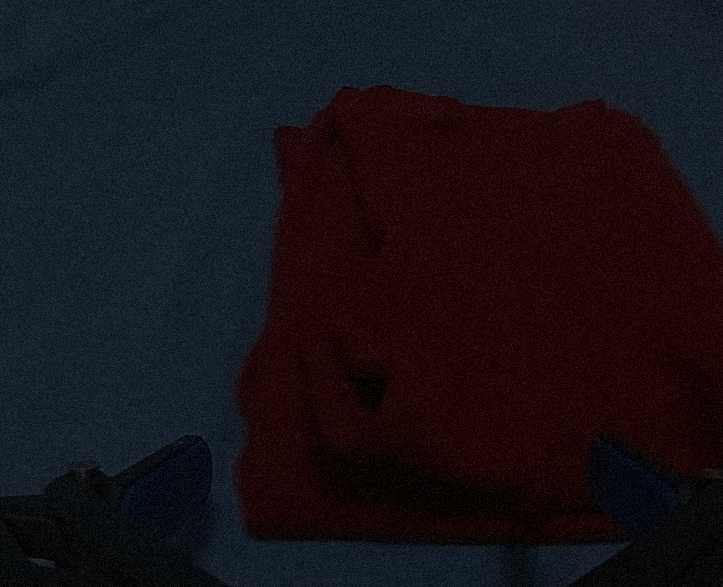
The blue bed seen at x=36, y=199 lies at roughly twenty-five centimetres from the camera.
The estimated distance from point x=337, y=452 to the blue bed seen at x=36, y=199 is twenty centimetres.
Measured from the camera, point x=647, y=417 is nineteen centimetres away.
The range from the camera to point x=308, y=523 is seventeen centimetres.
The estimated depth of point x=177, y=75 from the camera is thirty-five centimetres.
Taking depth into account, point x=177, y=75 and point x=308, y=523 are thirty centimetres apart.
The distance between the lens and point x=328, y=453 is eighteen centimetres.
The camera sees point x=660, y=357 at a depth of twenty-one centimetres.
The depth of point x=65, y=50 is thirty-six centimetres.
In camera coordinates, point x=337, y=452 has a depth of seventeen centimetres.
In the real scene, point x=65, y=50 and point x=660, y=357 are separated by forty-one centimetres, point to point.
